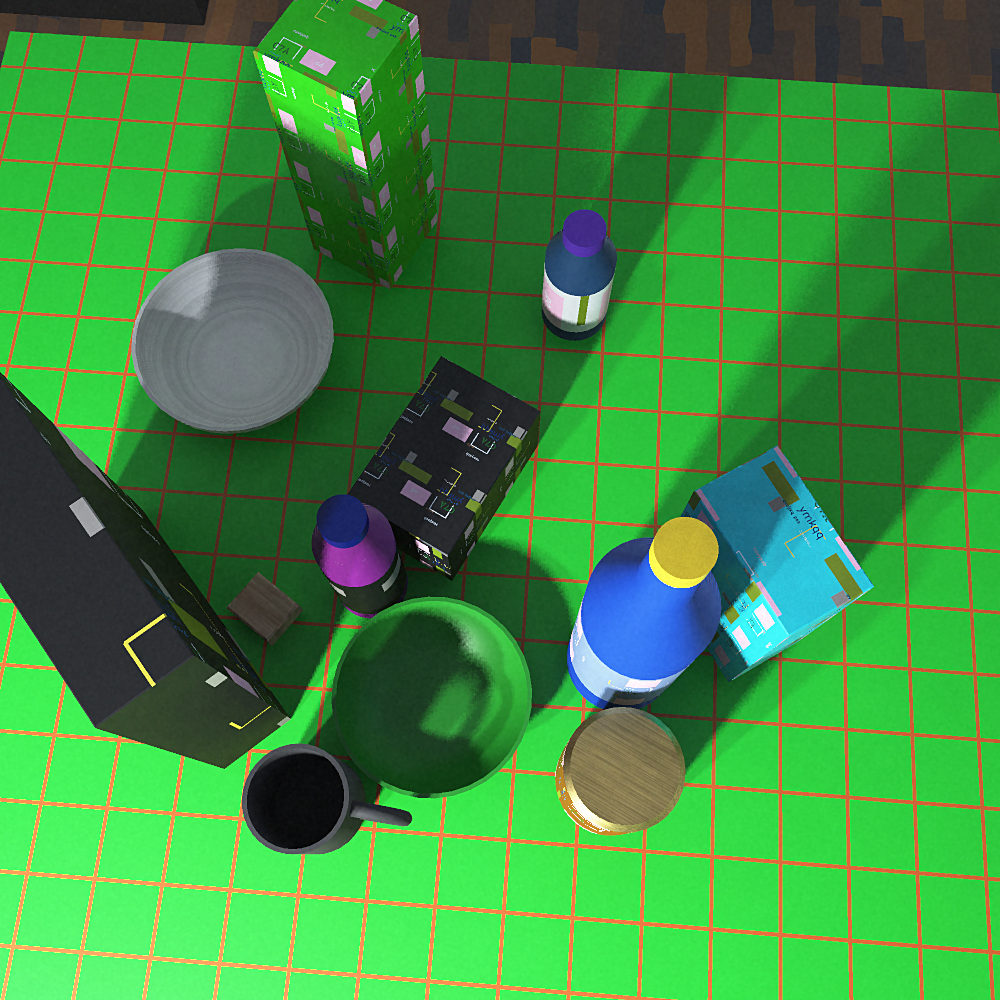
how far away is the mug at <308, 802> from the camera in this shot
Answer in millimeters.

762 mm.

Is it the can at <620, 772> or point <247, 620> that's closer to the camera?

The can at <620, 772>.

How far away does the box at <354, 129> sit from the point where this was shot? Answer in millimeters.

695 mm.

The bowl at <431, 697> is how far from the camera? Answer in millimeters.

784 mm.

is the camera less than 300 mm away from point <635, 696>

No.

Point <249, 382> is how far from the camera? Answer in millimeters.

859 mm.

How far does point <467, 492> lie from the point of view of this shot? Answer in millimeters.

760 mm.

Estimate the distance from the camera to point <247, 425>. Answer in millimeters.

808 mm.

